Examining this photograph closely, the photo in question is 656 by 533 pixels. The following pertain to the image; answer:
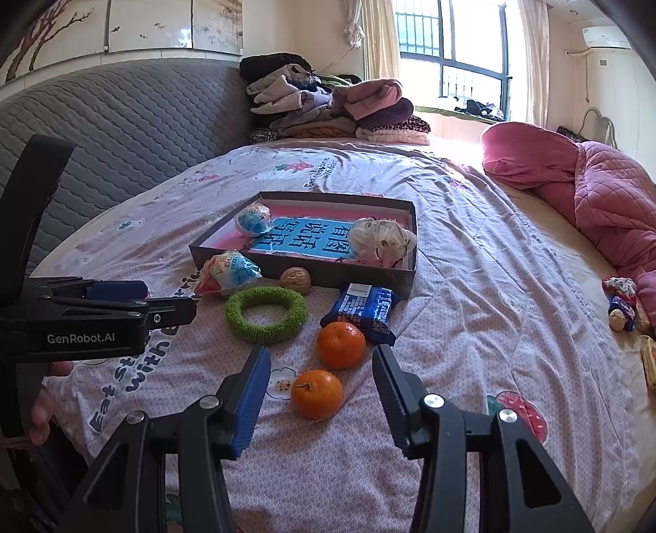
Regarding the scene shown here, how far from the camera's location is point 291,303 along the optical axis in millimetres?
244

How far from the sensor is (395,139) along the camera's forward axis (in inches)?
45.54

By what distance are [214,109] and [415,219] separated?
47.13 inches

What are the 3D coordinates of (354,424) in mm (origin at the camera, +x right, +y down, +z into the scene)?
(20, 115, 165)

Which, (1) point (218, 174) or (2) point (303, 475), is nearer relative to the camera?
(2) point (303, 475)

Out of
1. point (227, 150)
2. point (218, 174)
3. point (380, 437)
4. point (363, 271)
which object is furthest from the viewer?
point (227, 150)

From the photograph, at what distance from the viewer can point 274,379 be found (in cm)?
19.8

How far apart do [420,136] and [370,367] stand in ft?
4.248

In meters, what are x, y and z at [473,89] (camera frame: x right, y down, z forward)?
(1.874, -2.331, 2.413)

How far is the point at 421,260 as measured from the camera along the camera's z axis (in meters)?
0.335

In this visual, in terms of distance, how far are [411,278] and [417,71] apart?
137.69 inches

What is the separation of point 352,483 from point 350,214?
40.5cm

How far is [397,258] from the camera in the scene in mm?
293

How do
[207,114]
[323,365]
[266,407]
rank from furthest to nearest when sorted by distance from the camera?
1. [207,114]
2. [323,365]
3. [266,407]

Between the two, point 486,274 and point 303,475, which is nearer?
point 303,475

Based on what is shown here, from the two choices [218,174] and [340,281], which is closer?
[340,281]

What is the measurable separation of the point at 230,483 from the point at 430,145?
141.2 centimetres

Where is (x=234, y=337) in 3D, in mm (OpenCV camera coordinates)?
(-88, 67, 229)

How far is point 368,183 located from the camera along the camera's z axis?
600mm

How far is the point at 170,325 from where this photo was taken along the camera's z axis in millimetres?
138

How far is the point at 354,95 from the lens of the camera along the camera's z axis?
111.4cm

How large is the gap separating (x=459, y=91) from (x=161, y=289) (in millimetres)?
3713

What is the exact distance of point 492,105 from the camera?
232.0 centimetres
